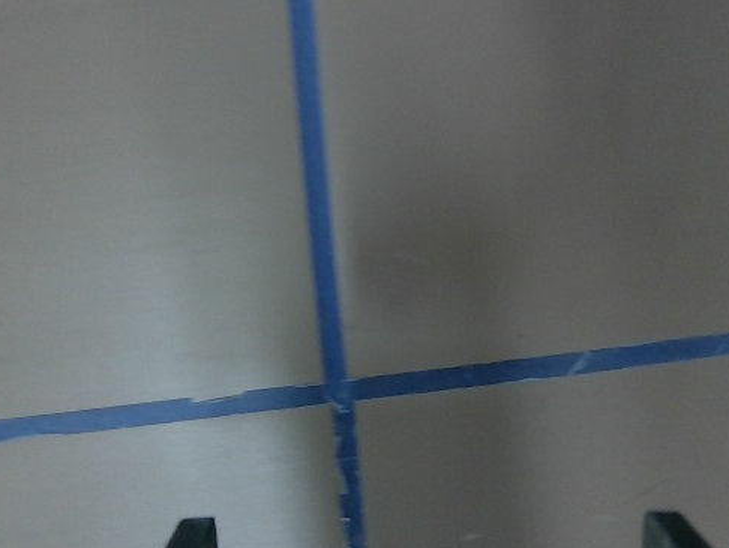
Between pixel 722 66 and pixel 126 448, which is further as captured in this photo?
pixel 126 448

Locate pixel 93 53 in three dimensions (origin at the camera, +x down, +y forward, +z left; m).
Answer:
(-0.089, 0.282, 0.109)

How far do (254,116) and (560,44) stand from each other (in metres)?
0.127

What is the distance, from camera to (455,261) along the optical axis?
0.293 meters

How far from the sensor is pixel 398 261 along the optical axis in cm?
29.3

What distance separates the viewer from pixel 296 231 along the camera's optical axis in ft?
0.956

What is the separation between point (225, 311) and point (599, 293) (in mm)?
159

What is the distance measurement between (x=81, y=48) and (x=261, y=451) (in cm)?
18.3

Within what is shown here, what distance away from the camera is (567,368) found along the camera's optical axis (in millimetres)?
299

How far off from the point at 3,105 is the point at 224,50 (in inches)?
3.66

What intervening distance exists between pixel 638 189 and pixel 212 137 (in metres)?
0.177

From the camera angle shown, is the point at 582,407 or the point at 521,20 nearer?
the point at 521,20

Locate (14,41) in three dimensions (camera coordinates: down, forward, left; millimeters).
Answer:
(-94, 281, 141)

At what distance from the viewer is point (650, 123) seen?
28.5 centimetres

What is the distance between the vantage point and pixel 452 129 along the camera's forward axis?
28.5 cm

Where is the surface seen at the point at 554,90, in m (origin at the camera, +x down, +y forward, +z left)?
(-0.075, 0.283, -0.077)

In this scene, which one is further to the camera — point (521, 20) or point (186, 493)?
point (186, 493)

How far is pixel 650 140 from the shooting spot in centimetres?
28.6

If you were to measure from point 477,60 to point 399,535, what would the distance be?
0.207 m

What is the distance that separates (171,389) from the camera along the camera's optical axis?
30.1 centimetres

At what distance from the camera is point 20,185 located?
28.9 cm
